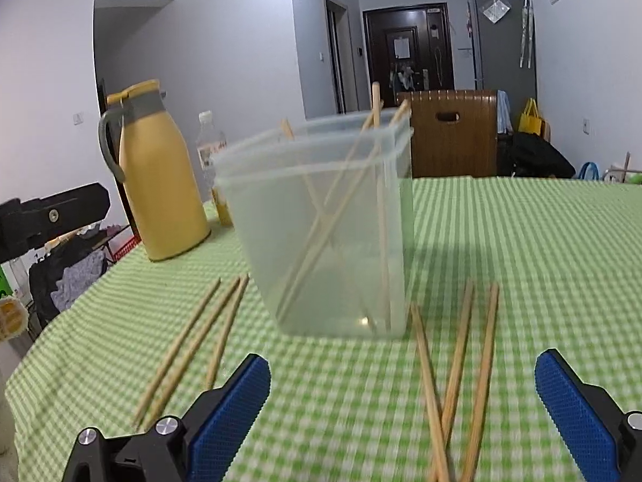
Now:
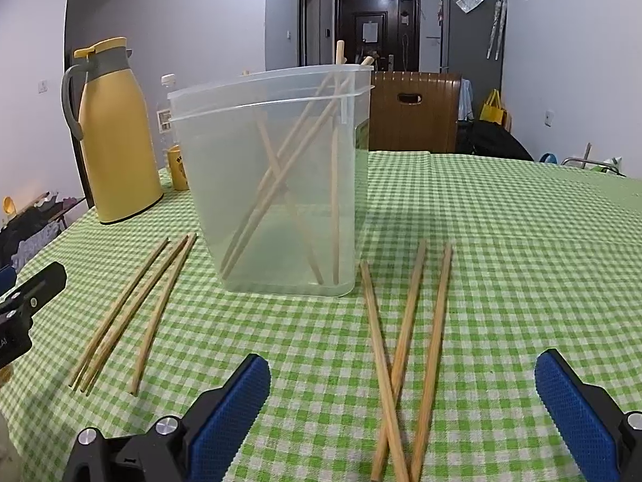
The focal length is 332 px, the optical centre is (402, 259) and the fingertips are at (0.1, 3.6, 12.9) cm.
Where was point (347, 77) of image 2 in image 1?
[387, 135]
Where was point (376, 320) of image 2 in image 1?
[427, 364]
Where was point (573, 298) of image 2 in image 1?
[614, 331]
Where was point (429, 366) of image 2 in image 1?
[477, 408]
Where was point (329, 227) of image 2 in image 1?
[378, 274]
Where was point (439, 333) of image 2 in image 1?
[486, 375]
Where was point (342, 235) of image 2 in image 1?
[392, 281]
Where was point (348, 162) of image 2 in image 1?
[394, 215]
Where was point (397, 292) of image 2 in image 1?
[447, 334]
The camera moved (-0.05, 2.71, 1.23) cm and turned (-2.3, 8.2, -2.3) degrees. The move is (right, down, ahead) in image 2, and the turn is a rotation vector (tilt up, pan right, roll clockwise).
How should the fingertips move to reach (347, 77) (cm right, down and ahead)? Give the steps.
In image 1: (387, 135)
Lens distortion: too large to triangulate
Estimated depth: about 17.9 cm
Right of the camera: about -3.4 cm
Down from the camera: about -11.2 cm
Offset = (right, down, depth) - fingertips = (-3.4, -11.2, 17.9) - (0.1, 3.6, 12.9) = (-3.5, -14.8, 5.0) cm
If I closed now, would that point be between the fingertips? no
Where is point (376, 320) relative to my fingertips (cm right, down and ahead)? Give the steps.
In image 1: (427, 364)
Lens distortion: too large to triangulate
Estimated depth: about 23.6 cm
Right of the camera = (x - centre x) * depth / focal length = (376 - 402) * 23.6 / 332 = -1.8 cm
Down from the camera = (y - centre y) * depth / focal length = (320 - 259) * 23.6 / 332 = 4.3 cm
Offset = (right, down, depth) - fingertips = (-1.8, 4.3, 23.6) - (0.1, 3.6, 12.9) = (-1.9, 0.7, 10.7) cm
If I closed now, would that point be between the fingertips? no
